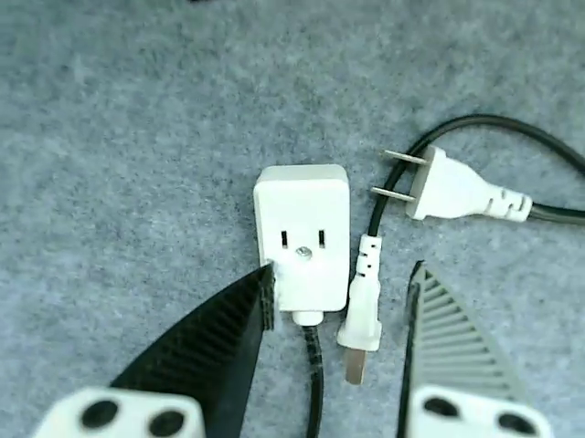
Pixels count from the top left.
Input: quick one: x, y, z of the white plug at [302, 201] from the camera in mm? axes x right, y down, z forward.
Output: (3, -6, 136)
